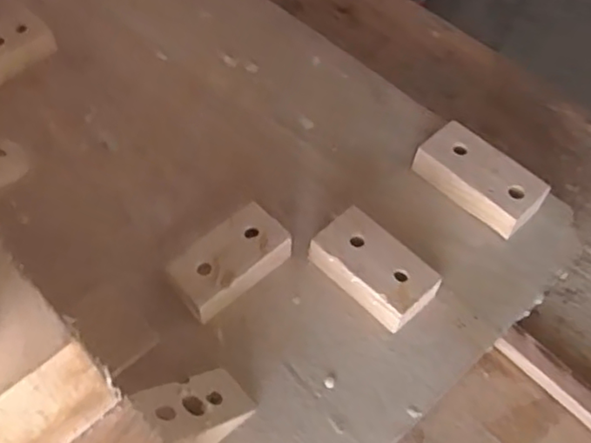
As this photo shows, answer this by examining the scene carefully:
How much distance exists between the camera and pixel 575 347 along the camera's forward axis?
17.06 inches

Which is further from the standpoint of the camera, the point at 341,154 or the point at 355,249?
the point at 341,154

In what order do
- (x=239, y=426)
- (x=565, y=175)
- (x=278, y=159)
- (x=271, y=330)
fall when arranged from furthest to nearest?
(x=565, y=175)
(x=278, y=159)
(x=271, y=330)
(x=239, y=426)

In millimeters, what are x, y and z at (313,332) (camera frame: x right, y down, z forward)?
(11, 69, 394)

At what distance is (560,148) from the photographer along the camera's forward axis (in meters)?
0.53

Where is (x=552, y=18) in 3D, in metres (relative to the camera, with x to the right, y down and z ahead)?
(0.826, -0.652, 2.127)

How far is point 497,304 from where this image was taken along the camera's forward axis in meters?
0.41

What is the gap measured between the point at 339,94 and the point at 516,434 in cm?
27.8

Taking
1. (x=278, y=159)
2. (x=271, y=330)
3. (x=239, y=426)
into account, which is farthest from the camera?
(x=278, y=159)

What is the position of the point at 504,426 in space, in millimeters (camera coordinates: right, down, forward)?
(132, 129, 404)

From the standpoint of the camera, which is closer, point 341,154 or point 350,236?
point 350,236

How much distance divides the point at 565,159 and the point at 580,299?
0.13m

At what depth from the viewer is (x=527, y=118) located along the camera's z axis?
1.825 ft

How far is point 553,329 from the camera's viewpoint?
44.1 cm

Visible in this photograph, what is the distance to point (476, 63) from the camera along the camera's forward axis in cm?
58.6

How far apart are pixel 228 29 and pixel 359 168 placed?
0.18 metres

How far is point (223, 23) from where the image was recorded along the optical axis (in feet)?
1.81

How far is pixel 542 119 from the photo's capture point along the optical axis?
55.5 centimetres

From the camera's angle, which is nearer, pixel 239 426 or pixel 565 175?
pixel 239 426

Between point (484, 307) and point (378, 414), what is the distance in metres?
0.10

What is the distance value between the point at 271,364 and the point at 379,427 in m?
0.07

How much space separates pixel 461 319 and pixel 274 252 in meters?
0.12

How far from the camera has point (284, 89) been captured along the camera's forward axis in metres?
0.51
